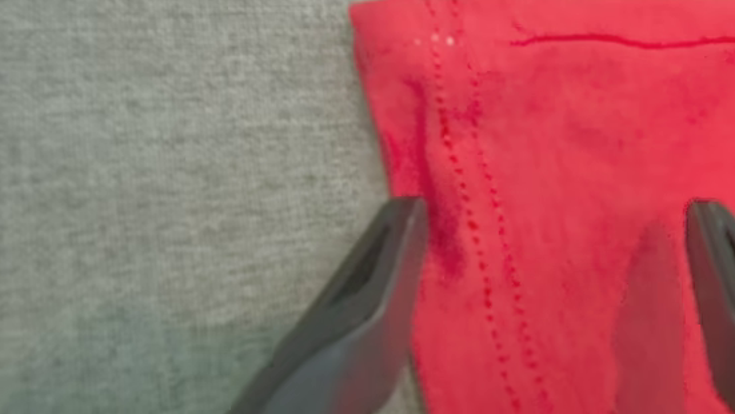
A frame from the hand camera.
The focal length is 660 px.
(1) From the viewpoint of this shot, is the point at (350,172) under 8.5 in away? Answer yes or no.
Solution: Yes.
(2) How far away does the point at (400,64) sit from the point where this was shot? Reply in plain English.
Solution: Maybe 4.2 in.
(3) Report the point-to-point distance between the point at (642,56) and the point at (262,18). Reply in plain English.
Solution: It's about 2.6 in.
(4) How far into the scene is the point at (436,298), counting from the camera? Reply in plain English.
Solution: It's about 4.0 in away.
(5) Estimate the distance from the camera to the point at (340,11). Reply in plain English.
Solution: Somewhere near 4.3 in.
(6) Report the point-to-point distance between the point at (340,11) and the point at (436,298). Reply in plain English.
Solution: Just about 1.9 in.
(7) From the camera, how far is the point at (262,18)? Reply in plain English.
Solution: The camera is 4.2 in from the point at (262,18).
